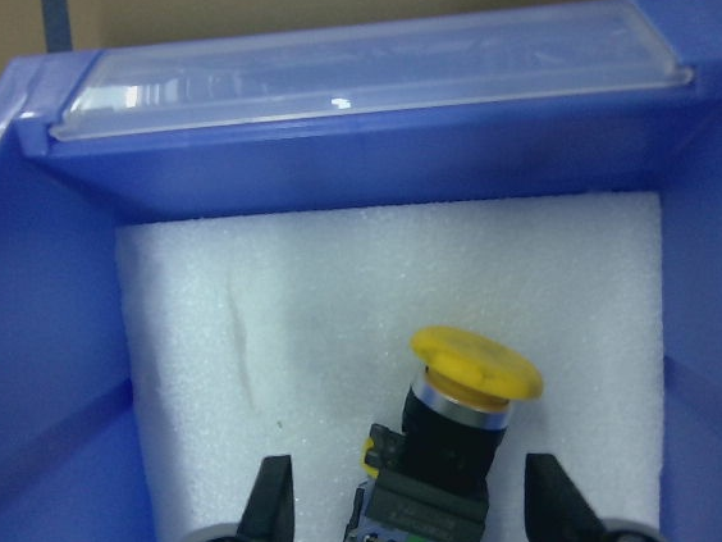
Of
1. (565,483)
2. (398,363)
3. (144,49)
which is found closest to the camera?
(565,483)

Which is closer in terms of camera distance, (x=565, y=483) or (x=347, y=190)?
(x=565, y=483)

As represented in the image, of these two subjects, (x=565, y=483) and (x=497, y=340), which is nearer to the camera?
(x=565, y=483)

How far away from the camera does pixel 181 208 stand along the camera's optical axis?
187 millimetres

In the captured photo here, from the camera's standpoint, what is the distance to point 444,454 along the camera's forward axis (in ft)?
0.535

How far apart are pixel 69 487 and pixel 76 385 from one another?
28 mm

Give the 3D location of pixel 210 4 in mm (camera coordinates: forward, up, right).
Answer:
(210, 94, -53)

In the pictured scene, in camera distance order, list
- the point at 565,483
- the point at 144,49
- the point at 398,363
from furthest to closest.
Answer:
1. the point at 398,363
2. the point at 144,49
3. the point at 565,483

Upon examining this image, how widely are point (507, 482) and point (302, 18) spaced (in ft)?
0.562

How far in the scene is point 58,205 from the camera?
0.166 metres

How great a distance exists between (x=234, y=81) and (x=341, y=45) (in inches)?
1.18

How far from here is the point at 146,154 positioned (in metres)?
0.154

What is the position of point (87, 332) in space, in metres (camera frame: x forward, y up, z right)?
(0.179, -0.019, -0.082)

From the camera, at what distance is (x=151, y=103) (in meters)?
0.154

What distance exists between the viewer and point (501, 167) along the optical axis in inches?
6.60

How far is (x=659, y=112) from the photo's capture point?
14.5cm

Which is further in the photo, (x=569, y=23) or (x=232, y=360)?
(x=232, y=360)

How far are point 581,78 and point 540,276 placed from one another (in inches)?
2.48

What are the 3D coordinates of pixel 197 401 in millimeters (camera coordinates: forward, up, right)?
(196, -43, -54)

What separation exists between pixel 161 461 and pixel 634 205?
6.81 inches

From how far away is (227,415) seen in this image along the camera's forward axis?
19.6 centimetres

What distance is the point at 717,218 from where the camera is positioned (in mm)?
149

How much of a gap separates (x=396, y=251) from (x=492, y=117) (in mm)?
56
